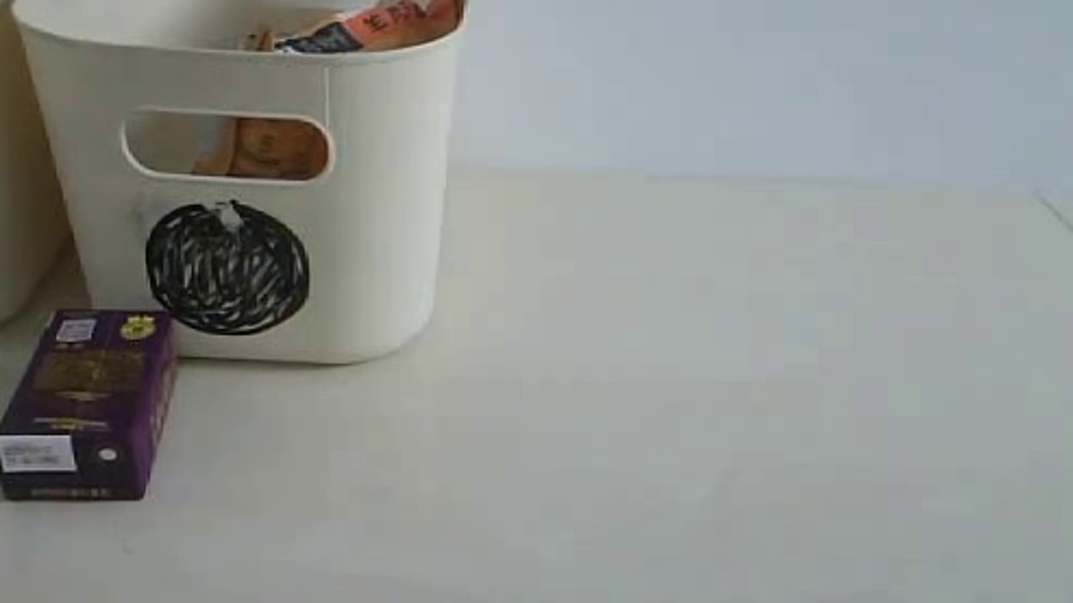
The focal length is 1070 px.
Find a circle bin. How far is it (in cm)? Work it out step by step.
Pixel: (312, 271)
Opposite edges: (53, 145), (447, 145)
Size in the image = 447 - 53 = 394 px
True size ~ 15.4 cm
Distance from the camera = focal length * true size / size in the image = 1070 * 15.4 / 394 = 41.8 cm
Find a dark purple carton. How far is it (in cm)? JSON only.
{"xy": [75, 438], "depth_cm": 38.2}
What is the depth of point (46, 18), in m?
0.43
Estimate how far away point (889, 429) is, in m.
0.45
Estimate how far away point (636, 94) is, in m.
0.63
